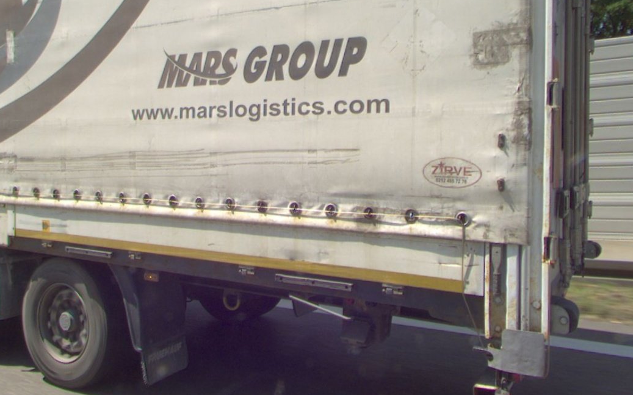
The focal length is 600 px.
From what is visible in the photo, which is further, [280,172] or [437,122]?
[280,172]

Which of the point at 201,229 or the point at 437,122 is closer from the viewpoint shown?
the point at 437,122

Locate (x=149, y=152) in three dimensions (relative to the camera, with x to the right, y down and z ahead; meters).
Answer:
(-0.98, -0.25, 3.40)

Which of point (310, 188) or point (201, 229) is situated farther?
point (201, 229)

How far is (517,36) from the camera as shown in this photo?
256cm

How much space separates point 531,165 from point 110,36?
2468 millimetres

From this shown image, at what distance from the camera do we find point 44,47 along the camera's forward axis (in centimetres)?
378

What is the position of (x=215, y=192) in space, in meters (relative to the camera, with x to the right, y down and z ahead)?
(-0.55, -0.02, 3.22)

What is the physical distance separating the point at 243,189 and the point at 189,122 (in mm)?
506

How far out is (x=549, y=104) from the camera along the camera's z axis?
2506mm

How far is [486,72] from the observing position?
2611 mm

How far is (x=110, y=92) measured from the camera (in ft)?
11.6

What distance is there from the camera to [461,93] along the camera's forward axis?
265 cm

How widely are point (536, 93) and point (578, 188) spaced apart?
393 mm

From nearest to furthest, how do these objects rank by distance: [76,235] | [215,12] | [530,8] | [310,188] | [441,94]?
[530,8], [441,94], [310,188], [215,12], [76,235]

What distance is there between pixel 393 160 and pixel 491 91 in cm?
51

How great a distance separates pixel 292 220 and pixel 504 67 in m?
1.20

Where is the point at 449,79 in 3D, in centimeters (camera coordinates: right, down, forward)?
(58, -50, 268)

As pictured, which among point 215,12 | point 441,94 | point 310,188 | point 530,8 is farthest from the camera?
point 215,12

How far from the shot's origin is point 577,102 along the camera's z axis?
244 centimetres

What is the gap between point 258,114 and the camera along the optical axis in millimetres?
3013

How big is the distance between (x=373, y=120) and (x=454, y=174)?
0.43 m

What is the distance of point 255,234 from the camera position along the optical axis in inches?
122
